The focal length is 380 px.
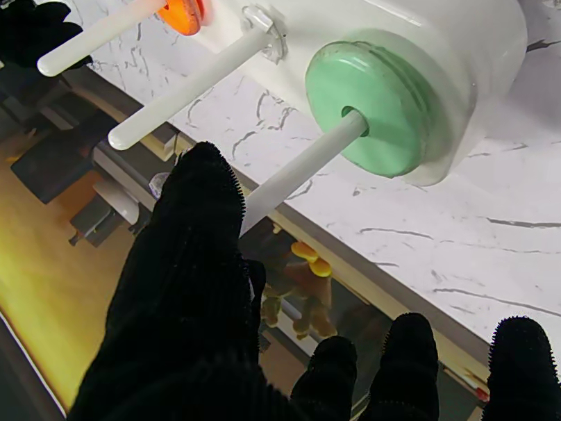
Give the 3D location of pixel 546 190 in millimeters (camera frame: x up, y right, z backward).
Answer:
(10, 126, -172)

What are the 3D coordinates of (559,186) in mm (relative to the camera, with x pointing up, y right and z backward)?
(11, 127, -165)

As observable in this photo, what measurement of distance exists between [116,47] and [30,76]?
80.7 centimetres

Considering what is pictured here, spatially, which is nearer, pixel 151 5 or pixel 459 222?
pixel 151 5

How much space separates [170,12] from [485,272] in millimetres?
261

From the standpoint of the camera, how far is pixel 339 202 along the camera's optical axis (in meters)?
0.359

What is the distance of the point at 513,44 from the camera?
0.122 metres

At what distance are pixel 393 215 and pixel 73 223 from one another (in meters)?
0.784

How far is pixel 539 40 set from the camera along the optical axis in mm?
131

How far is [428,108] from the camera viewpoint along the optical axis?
0.408 ft

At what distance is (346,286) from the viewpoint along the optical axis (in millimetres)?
662

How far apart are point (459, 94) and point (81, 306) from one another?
0.833 metres

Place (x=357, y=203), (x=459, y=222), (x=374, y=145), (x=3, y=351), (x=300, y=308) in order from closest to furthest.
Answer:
(x=374, y=145) < (x=459, y=222) < (x=357, y=203) < (x=300, y=308) < (x=3, y=351)

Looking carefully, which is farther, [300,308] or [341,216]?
[300,308]

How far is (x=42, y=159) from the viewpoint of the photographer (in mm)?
961

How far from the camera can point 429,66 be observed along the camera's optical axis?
4.63 inches

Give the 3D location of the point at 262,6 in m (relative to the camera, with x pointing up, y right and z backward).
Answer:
(0.092, -0.008, -0.176)

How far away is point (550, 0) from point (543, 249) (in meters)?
0.134

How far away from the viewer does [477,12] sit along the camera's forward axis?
0.380 ft

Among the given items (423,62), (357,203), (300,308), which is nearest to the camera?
(423,62)

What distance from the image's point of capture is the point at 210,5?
0.686 ft

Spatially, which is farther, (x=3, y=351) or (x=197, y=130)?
(x=3, y=351)

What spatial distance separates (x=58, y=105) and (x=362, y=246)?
1.014 metres
